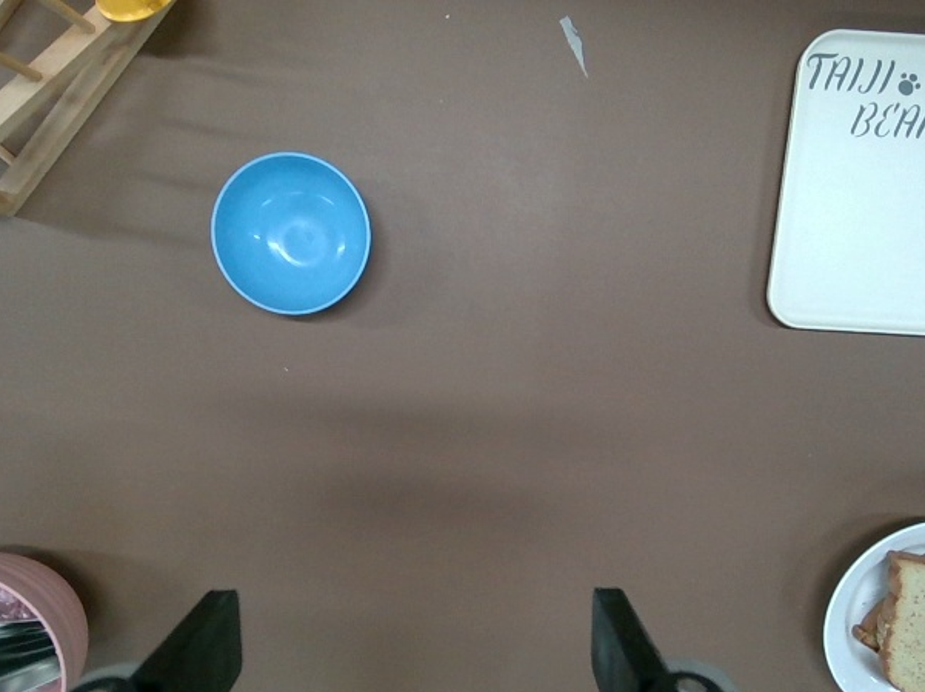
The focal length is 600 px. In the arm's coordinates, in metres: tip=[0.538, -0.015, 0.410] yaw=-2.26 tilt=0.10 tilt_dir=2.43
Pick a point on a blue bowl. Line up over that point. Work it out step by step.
Blue bowl: pixel (291, 237)
Going straight down, the gripper lands at: (445, 360)
Offset right in the image ≈ -0.136 m
Offset up in the image ≈ 0.117 m
Image right, in the arm's axes = (cos(yaw), sin(yaw)) = (cos(-2.26), sin(-2.26)) = (-0.636, -0.772)
Image up, in the arm's axes = (-sin(yaw), cos(yaw)) = (0.772, -0.636)
Move = offset right × image right + offset up × image up = -0.136 × (-0.636, -0.772) + 0.117 × (0.772, -0.636) = (0.177, 0.031) m
New position = tip + move = (0.538, -0.015) + (0.177, 0.031) = (0.715, 0.016) m
Length of the move = √(0.177² + 0.031²) = 0.180 m
Lined up already (within 0.02 m)? 0.180 ≥ 0.02, so no
